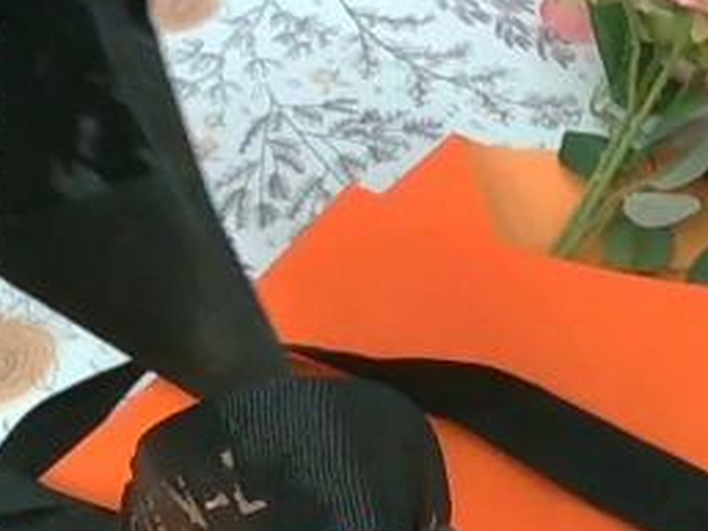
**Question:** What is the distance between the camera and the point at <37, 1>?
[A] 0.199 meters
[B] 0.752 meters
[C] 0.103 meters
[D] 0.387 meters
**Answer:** A

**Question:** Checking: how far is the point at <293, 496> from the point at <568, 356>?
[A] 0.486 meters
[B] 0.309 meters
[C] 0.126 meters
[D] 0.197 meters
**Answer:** D

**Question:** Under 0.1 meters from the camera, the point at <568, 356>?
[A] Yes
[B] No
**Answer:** B

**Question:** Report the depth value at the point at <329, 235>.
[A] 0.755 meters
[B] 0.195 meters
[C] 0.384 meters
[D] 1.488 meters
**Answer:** C

